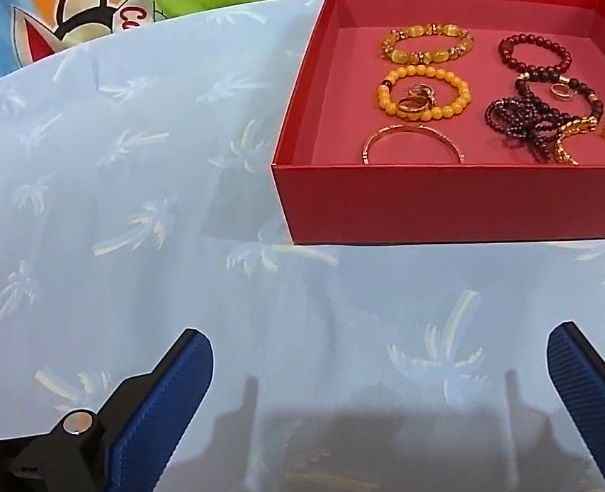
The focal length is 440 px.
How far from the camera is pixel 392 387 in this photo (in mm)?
159

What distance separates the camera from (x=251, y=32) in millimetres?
348

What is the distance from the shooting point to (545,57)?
11.16 inches

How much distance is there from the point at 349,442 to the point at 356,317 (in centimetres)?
5.3

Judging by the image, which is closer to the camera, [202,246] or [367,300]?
[367,300]

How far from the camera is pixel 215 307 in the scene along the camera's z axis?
0.20 meters

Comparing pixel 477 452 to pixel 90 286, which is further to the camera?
pixel 90 286

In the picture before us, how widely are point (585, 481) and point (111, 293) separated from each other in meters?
0.23

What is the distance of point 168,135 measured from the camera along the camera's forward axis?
285 mm

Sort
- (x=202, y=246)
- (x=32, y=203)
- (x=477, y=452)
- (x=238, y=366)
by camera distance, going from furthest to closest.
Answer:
(x=32, y=203) → (x=202, y=246) → (x=238, y=366) → (x=477, y=452)

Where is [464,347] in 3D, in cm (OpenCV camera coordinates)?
(6.3, 4.2, 16.3)

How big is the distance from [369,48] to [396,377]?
0.845 feet

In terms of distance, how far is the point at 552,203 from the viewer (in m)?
0.16

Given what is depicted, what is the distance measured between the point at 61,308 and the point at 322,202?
0.15 m

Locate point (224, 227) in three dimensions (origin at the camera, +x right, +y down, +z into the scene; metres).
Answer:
(-0.040, -0.009, 0.224)

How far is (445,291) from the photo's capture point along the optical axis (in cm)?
17.9

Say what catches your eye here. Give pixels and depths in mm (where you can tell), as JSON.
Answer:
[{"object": "dark knotted strand", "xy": [521, 123]}, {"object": "thin gold bangle", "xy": [411, 141]}, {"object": "shallow red box", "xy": [516, 200], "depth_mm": 164}]

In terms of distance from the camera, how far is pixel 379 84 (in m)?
0.27
